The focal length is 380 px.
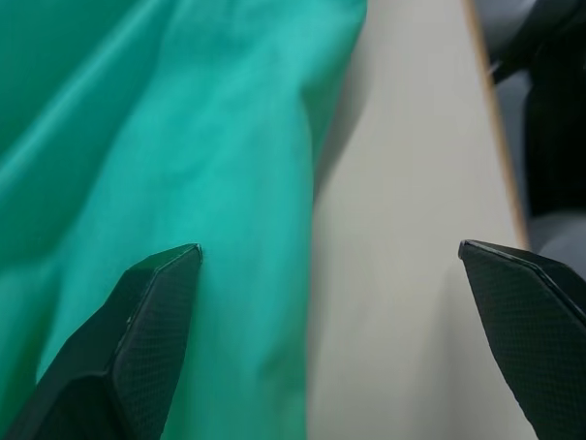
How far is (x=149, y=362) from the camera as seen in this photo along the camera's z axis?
67 mm

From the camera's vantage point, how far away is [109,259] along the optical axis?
9.7 centimetres

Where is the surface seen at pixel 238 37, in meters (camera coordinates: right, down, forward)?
(-0.018, -0.061, 0.127)

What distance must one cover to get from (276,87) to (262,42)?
0.070 ft

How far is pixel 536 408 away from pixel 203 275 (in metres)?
0.078

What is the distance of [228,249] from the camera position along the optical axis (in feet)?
0.329

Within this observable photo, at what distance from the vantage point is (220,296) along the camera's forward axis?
96 millimetres

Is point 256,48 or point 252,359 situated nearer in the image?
point 252,359

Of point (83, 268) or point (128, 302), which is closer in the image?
point (128, 302)

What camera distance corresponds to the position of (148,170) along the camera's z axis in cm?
10.9

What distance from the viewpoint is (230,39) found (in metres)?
0.127

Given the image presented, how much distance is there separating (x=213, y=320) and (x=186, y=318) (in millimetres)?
12

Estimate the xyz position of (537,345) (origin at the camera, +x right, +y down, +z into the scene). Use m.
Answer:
(0.046, 0.023, 0.071)

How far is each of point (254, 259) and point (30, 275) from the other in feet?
0.174

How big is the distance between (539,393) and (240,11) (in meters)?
0.135

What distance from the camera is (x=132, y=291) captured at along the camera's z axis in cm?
6.9

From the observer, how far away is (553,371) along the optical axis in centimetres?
6.7

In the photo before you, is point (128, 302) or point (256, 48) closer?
point (128, 302)

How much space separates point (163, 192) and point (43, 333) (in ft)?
0.149

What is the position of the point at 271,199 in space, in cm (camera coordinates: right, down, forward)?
(-0.6, -0.6, 10.5)

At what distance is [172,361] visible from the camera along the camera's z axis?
78mm
